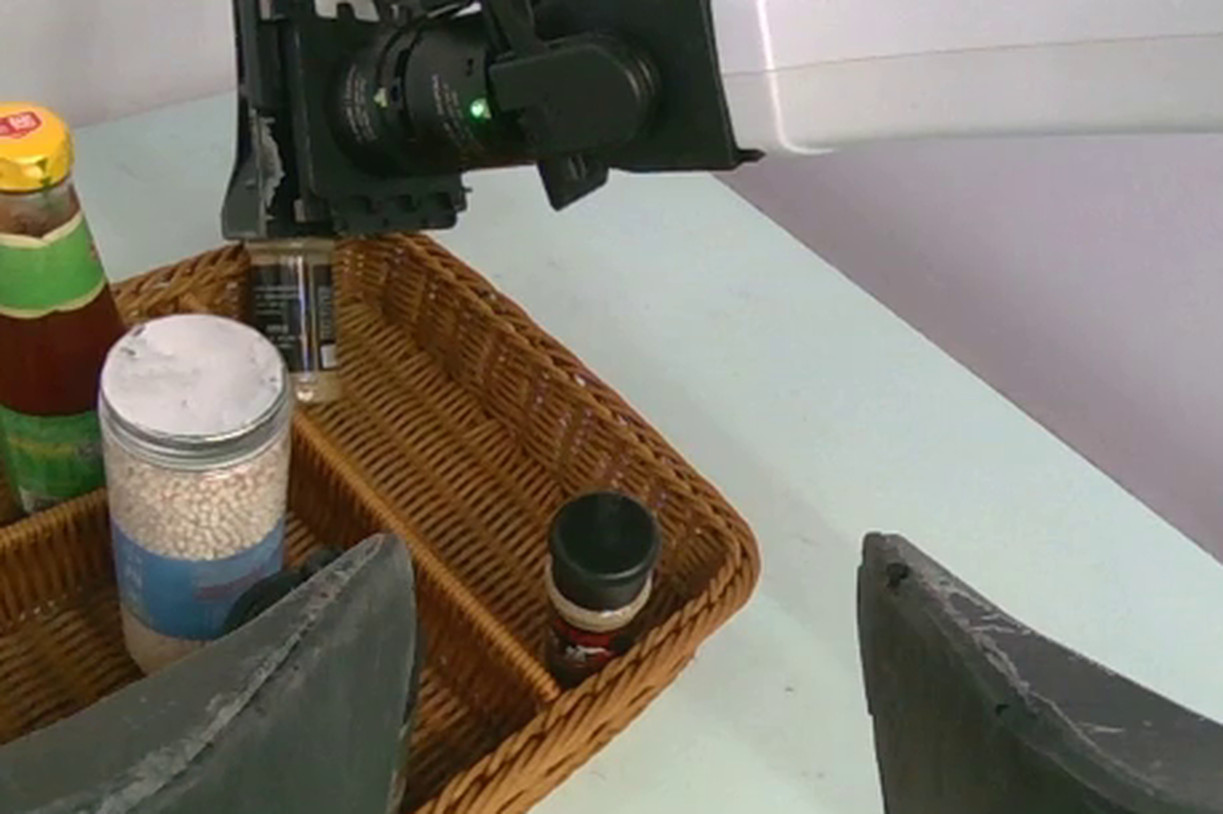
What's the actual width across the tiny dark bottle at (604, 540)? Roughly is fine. It's about 4 centimetres across.
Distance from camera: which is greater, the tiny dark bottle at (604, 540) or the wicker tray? The wicker tray, by depth.
